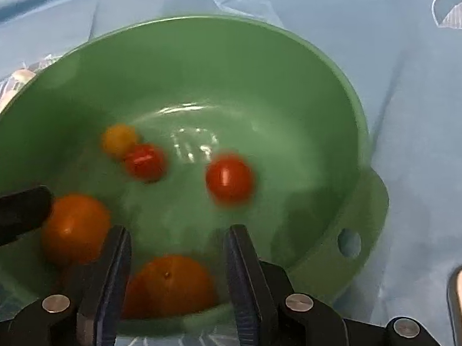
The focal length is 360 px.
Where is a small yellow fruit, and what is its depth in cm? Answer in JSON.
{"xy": [118, 138], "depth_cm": 25.3}
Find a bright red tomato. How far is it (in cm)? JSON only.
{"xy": [229, 178], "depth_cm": 21.5}
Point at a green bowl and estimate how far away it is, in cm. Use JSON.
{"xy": [203, 85], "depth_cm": 26.2}
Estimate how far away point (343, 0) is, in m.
0.400
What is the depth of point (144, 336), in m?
0.109
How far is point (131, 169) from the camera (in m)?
0.243
